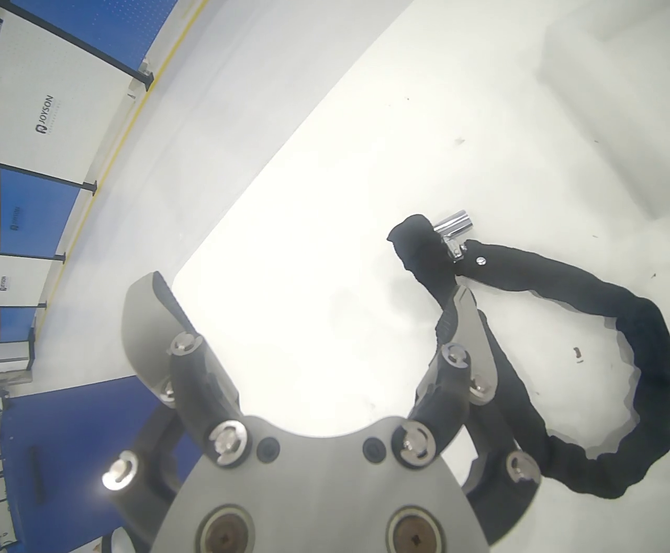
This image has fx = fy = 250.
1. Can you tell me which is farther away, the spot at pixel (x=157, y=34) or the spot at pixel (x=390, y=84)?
The spot at pixel (x=157, y=34).
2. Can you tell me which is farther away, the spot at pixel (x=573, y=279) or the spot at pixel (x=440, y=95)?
The spot at pixel (x=440, y=95).
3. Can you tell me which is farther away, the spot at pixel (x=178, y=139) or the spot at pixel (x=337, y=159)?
The spot at pixel (x=178, y=139).
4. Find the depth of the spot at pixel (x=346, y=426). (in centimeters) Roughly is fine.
28 cm.
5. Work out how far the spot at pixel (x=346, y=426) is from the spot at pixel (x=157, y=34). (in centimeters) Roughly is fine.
324 cm.
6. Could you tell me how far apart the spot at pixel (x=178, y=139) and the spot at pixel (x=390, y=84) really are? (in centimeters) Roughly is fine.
214 cm.
